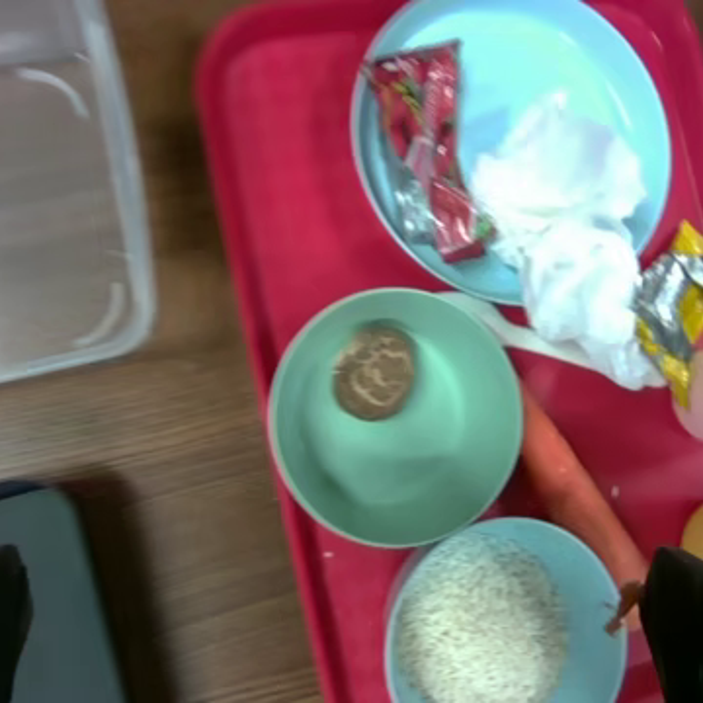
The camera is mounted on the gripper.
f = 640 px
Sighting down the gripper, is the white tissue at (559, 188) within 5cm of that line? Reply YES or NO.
NO
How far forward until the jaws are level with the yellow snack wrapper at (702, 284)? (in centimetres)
~24.5cm
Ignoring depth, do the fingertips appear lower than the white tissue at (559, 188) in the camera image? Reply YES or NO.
YES
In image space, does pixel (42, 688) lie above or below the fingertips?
below
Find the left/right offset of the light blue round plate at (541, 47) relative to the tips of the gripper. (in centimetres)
right by 11.7cm
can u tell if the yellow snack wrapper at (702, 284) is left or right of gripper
right
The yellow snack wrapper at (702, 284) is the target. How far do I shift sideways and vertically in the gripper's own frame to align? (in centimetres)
right by 19.1cm, down by 4.1cm
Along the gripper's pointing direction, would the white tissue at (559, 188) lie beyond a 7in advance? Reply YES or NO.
YES
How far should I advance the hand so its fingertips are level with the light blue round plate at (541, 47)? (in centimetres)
~33.6cm
